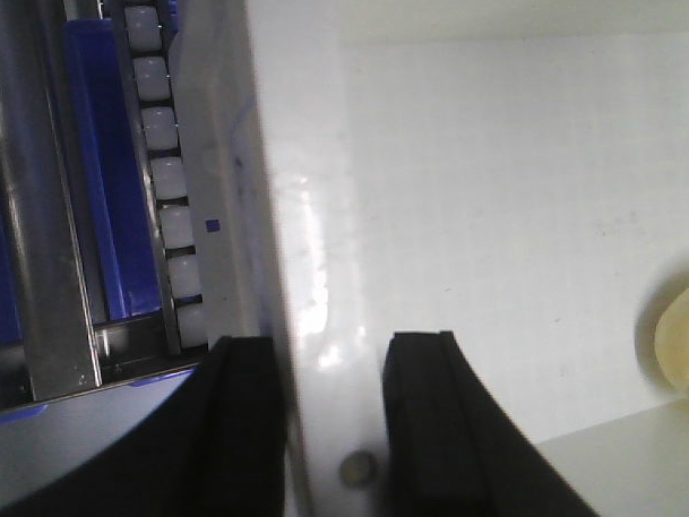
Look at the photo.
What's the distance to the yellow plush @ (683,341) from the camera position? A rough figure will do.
35 centimeters or so.
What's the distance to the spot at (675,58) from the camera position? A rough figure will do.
38 centimeters or so.
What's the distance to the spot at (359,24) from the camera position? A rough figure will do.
26 centimeters or so.
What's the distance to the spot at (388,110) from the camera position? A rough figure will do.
31 centimeters or so.
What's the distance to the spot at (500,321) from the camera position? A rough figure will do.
35 centimeters or so.
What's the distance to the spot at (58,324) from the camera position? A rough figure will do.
35 centimeters or so.
